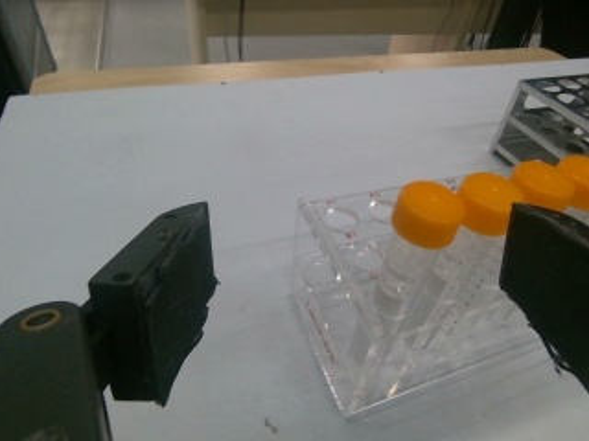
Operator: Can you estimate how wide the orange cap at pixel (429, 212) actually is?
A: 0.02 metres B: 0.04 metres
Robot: A
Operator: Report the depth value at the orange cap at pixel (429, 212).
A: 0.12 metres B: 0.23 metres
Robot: A
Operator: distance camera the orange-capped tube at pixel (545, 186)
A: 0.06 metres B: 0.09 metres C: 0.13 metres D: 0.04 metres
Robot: C
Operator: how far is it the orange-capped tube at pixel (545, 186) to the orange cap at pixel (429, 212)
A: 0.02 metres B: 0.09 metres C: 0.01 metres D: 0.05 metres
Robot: D
